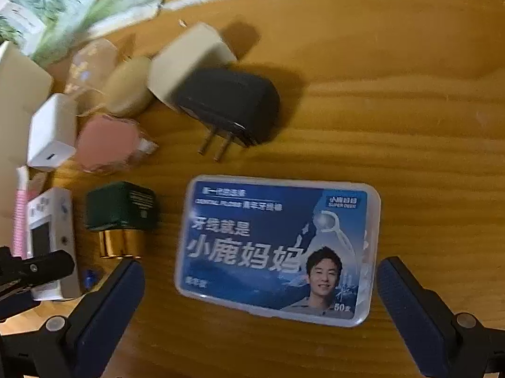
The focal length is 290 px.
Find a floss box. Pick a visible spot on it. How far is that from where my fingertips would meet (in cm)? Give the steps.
Where the fingertips would meet: pixel (264, 258), depth ≈ 12.9 cm
Floss box: pixel (276, 250), depth ≈ 11.6 cm
Ahead = object depth - fingertip depth = 11.6 - 12.9 = -1.3 cm
Right of the fingertips ≈ 0.5 cm
Down from the fingertips ≈ -0.7 cm
Total distance = sqrt(ahead^2 + right^2 + down^2) = sqrt((-1.3)^2 + 0.5^2 + (-0.7)^2) = 1.6 cm
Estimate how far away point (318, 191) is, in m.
0.12
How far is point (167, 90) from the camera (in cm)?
17.0
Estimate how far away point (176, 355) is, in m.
0.15
